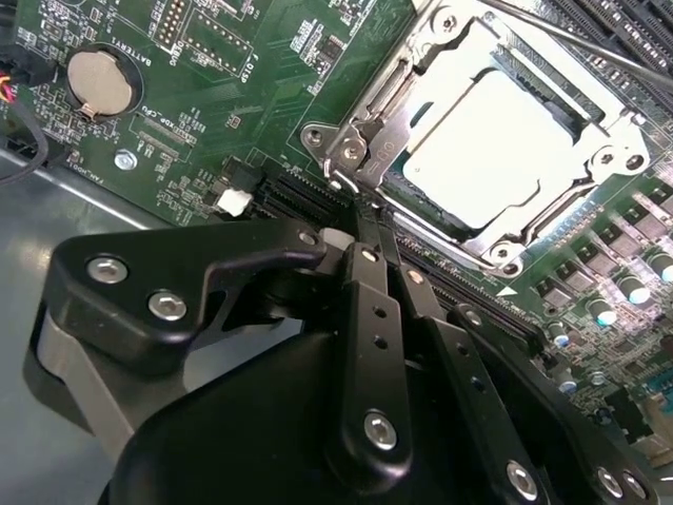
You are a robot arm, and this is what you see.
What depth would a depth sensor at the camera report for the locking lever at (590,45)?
12.1 cm
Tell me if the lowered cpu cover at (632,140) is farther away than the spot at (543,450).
yes
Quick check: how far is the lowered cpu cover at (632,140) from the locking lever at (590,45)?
3.6 cm
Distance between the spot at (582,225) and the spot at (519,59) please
7.0 cm
